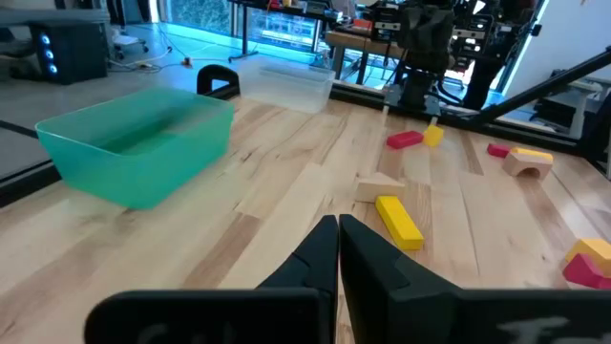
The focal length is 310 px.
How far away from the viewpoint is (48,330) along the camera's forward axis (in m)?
0.20

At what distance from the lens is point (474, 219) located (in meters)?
0.38

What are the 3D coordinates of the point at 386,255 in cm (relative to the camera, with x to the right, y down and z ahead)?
(1.8, 1.9, 7.3)

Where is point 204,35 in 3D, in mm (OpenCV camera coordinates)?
(-1580, -2124, 4684)

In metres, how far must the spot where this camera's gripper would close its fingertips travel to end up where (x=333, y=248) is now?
0.03

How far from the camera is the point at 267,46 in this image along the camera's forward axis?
14.726 ft

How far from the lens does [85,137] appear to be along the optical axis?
34.4cm

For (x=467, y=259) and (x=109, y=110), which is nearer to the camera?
(x=467, y=259)

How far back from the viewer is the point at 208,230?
11.85 inches

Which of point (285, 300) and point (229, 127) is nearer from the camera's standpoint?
point (285, 300)

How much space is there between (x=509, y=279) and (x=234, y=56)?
460.0cm

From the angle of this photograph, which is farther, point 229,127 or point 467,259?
point 229,127

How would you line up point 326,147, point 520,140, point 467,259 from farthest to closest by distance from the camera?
point 520,140 > point 326,147 > point 467,259

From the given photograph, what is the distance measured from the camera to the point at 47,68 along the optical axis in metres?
2.77

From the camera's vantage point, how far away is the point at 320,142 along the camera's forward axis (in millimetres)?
511

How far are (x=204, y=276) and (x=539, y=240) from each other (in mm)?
377

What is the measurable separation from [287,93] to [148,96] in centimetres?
27.0

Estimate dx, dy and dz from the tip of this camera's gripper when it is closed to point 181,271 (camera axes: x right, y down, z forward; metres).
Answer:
(-0.115, 0.061, 0.146)

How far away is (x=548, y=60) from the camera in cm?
255.9

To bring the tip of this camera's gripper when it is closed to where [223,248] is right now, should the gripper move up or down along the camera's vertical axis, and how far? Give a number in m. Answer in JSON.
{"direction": "down", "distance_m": 0.048}

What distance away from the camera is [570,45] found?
2468mm

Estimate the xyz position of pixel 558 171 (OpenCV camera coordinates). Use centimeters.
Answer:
(44.8, -0.7, 54.9)

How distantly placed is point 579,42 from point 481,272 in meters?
3.14

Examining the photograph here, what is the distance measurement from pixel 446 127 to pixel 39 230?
2.250 feet

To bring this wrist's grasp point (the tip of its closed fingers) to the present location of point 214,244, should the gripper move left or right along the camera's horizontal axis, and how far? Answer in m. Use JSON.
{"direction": "left", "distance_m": 0.098}

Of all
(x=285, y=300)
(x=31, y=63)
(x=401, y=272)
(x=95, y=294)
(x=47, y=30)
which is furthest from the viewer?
(x=31, y=63)

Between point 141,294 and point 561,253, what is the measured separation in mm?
445
